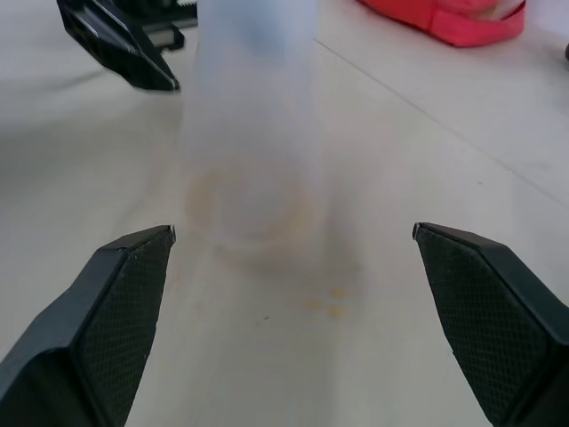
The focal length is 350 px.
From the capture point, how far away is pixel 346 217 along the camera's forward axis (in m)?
0.222

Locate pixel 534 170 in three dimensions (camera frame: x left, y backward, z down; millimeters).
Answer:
(-211, -282, -33)

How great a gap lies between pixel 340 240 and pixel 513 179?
6.60 inches

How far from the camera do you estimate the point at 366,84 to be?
352mm

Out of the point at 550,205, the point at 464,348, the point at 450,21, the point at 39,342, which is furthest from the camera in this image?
the point at 450,21

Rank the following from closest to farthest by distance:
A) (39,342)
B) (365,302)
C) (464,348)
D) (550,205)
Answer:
(39,342) < (464,348) < (365,302) < (550,205)

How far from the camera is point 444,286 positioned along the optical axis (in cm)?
8.5

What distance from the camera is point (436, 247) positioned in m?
0.090

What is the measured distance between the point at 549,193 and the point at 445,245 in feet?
0.808

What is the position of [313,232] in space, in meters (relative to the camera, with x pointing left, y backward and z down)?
(-0.022, -0.211, 0.013)

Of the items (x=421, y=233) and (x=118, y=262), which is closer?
(x=118, y=262)

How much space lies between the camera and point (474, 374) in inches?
2.83

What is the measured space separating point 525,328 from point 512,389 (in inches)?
0.47

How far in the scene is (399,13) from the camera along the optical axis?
469 millimetres

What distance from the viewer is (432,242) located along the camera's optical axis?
0.093 metres

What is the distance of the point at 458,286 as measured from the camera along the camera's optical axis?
3.09 inches

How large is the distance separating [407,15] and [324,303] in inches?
17.45

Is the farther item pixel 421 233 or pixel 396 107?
pixel 396 107

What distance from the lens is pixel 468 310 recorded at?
0.074m

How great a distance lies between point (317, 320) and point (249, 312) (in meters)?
0.034

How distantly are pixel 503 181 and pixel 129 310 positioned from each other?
289mm

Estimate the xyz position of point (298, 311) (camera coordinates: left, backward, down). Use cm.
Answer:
(-1.1, -17.4, 5.0)

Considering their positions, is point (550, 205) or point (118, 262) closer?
point (118, 262)
